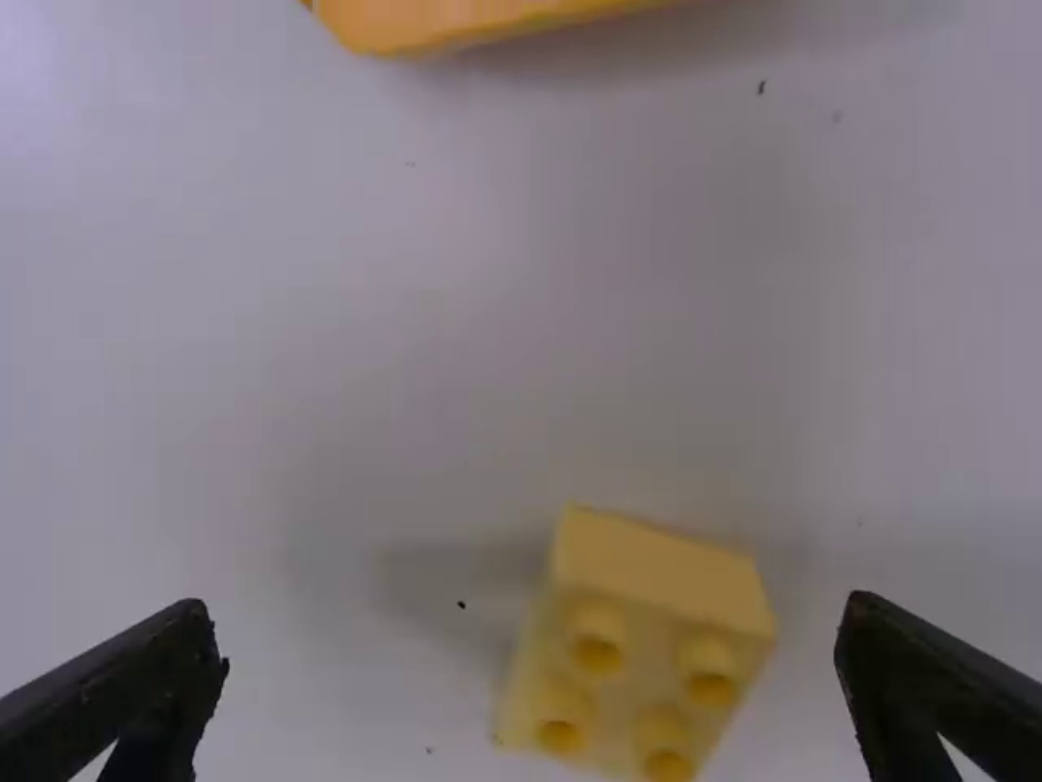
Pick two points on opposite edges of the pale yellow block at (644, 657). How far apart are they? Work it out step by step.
Physical size ≈ 3.2 cm
Opposite edges: (525, 618), (746, 692)
Size in pixels = √((746 − 525)² + (692 − 618)²) = 233 px
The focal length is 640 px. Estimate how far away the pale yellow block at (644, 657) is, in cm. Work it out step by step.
Depth = focal length × physical size / size in pixels = 640 × 3.2 / 233 = 8.8 cm
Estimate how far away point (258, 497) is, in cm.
11.2
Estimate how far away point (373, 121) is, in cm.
8.5
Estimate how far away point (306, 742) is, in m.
0.136
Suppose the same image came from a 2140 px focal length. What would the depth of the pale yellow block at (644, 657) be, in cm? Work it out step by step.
Depth = focal length × physical size / size in pixels = 2140 × 3.2 / 233 = 29.4 cm
